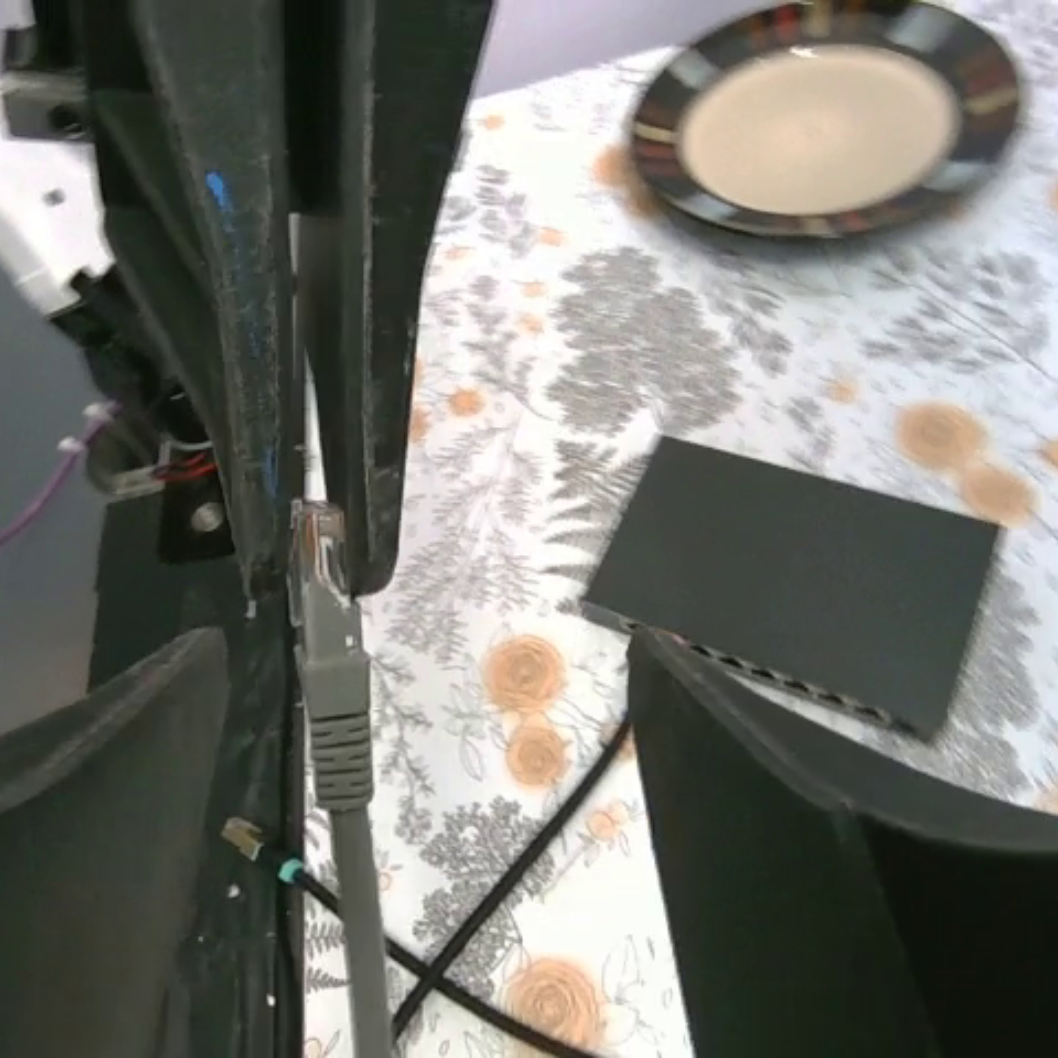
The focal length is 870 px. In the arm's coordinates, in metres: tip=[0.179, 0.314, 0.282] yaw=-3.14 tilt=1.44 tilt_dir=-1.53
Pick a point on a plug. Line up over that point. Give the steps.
Plug: at (320, 578)
Where the gripper would land: (427, 650)
Offset right in the picture ≈ -0.005 m
Offset up in the picture ≈ -0.005 m, after correcting for the viewing angle (in raw pixels, the point is above the landing spot)
Picture right, in the arm's axes = (cos(yaw), sin(yaw)) = (cos(-3.14), sin(-3.14)) = (-1.000, -0.002)
Picture up, in the arm's axes = (-sin(yaw), cos(yaw)) = (0.002, -1.000)
Move = offset right * picture right + offset up * picture up = -0.005 * (-1.000, -0.002) + (-0.005) * (0.002, -1.000) = (0.005, 0.005) m
Target = tip + move = (0.179, 0.314) + (0.005, 0.005) = (0.184, 0.319) m
Length of the move = sqrt(0.005^2 + 0.005^2) = 0.007 m
Lined up already (within 0.02 m)? 0.007 < 0.02, so yes
